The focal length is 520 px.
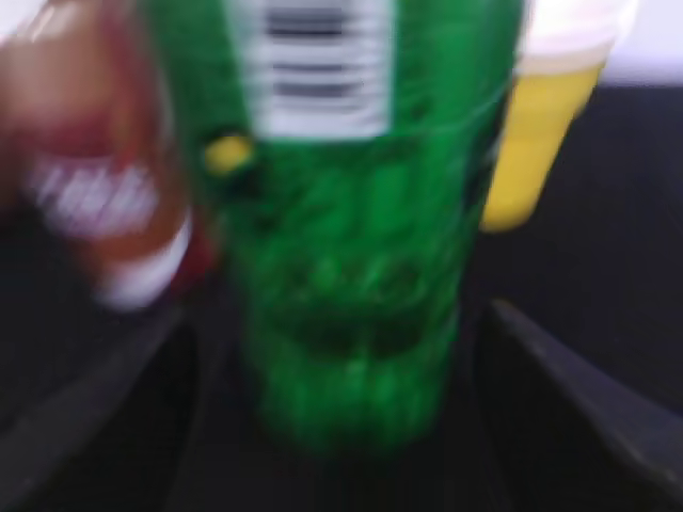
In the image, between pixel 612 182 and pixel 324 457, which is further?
pixel 612 182

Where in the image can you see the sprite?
[347, 236]

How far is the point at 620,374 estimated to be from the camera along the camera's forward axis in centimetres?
11.1

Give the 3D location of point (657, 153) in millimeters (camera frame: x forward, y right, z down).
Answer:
(153, 91, -24)

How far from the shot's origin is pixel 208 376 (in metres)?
0.116

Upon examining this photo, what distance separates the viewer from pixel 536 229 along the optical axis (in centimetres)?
13.7

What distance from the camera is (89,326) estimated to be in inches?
4.99

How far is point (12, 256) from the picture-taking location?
142 mm

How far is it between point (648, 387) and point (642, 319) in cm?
1.7

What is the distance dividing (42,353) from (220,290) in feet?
0.138

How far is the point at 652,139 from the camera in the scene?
6.19 inches

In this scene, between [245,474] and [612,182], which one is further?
[612,182]

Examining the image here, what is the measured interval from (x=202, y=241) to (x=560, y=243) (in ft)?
0.301

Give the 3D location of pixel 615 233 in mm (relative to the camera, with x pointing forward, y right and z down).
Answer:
(135, 69, -1)

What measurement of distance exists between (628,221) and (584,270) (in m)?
0.022

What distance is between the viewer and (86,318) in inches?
5.05

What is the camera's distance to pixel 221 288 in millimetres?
132
